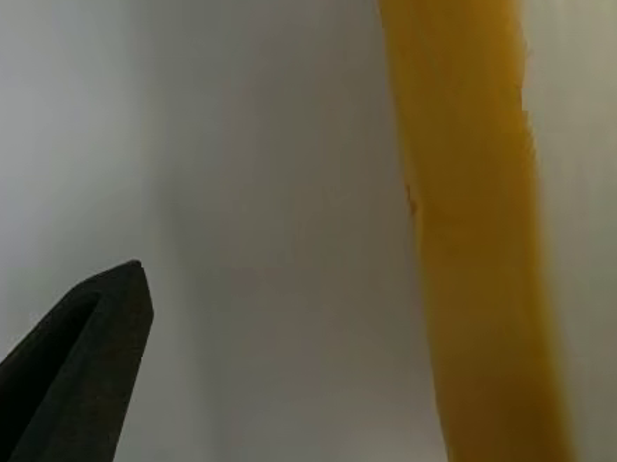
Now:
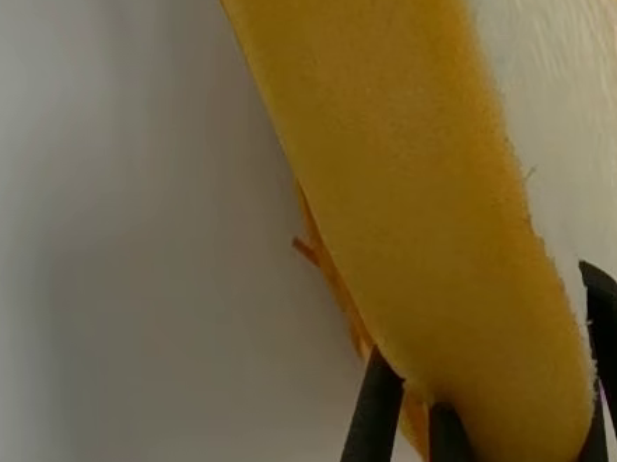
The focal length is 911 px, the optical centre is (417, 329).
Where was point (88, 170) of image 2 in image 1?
[308, 94]
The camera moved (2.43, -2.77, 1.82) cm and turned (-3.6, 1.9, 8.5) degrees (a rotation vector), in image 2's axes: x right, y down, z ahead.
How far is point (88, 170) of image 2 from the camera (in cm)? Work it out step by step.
Match in image 1: (308, 94)
Lens distortion: small
Without the rotation = (308, 94) rotated by (3.6, -1.9, -8.5) degrees = (236, 52)
Parallax in x = 236 - 88 = 148 px
Pixels from centre = 236 - 417 = -181 px
Depth = (focal length · move right - pixels from centre · move ahead) / parallax = (911 · 2.43 - (-181) · 1.82) / 148 = (2213.73 - (-329.42)) / 148 = 2543.15 / 148 = 17.2 cm
